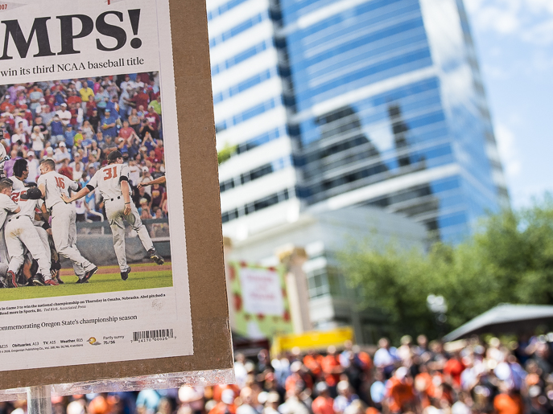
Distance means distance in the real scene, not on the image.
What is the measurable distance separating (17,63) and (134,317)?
0.72 metres

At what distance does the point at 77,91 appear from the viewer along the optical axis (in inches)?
80.5

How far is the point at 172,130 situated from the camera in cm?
206

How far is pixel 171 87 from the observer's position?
2075mm

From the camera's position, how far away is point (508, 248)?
52.5 m

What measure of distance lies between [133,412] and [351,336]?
66.1ft

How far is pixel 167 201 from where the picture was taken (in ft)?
6.67

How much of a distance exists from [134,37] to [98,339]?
773mm

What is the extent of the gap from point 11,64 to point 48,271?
0.54 meters

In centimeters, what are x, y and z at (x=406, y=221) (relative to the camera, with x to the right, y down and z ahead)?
(1142, 114, 7399)

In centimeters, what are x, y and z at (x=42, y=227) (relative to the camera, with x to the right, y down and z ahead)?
(-58, 5, 199)

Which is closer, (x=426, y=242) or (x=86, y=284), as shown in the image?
(x=86, y=284)

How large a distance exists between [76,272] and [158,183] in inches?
11.6

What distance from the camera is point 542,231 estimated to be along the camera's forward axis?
52532 millimetres

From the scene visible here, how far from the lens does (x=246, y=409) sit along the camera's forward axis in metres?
13.4

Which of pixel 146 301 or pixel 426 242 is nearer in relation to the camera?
pixel 146 301

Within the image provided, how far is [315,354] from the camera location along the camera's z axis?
70.2ft

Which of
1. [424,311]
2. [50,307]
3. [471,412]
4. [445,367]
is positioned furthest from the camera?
[424,311]

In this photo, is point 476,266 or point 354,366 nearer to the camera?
point 354,366

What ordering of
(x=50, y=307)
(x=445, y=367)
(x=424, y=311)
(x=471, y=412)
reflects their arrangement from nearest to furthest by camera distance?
1. (x=50, y=307)
2. (x=471, y=412)
3. (x=445, y=367)
4. (x=424, y=311)

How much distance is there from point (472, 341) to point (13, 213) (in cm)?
2236

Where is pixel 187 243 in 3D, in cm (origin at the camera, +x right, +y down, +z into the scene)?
(-22, 9, 203)

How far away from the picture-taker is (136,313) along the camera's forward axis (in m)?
1.98
